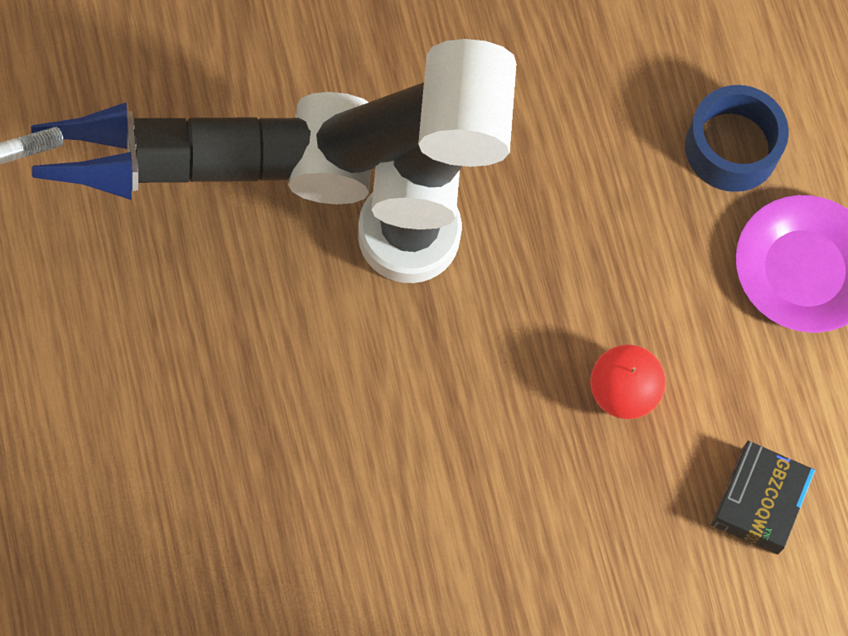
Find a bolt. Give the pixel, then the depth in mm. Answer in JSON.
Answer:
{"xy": [31, 144], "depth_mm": 2019}

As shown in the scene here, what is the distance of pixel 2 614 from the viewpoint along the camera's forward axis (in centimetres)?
200.7

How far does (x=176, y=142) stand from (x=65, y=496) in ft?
1.156

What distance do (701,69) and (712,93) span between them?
0.069 meters

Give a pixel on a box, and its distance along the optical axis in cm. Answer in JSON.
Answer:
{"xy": [763, 497], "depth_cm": 205.0}

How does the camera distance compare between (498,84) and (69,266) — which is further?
(69,266)

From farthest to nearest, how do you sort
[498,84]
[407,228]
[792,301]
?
1. [792,301]
2. [407,228]
3. [498,84]

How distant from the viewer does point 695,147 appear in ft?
7.071

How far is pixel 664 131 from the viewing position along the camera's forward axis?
220.1 cm

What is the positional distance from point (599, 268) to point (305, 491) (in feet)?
1.212

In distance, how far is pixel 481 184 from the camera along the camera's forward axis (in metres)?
2.172

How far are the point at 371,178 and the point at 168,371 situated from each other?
0.284 m

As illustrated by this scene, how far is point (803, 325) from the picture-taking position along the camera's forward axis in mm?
2124

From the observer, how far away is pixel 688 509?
6.806ft

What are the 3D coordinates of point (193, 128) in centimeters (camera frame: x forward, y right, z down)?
(202.3, -21.6, -17.7)

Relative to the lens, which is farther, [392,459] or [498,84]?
[392,459]

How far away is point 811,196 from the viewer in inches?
85.29

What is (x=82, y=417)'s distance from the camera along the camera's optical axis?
2.071 metres

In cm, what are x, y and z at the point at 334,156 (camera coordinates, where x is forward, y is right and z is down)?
(201.2, -8.4, -15.0)
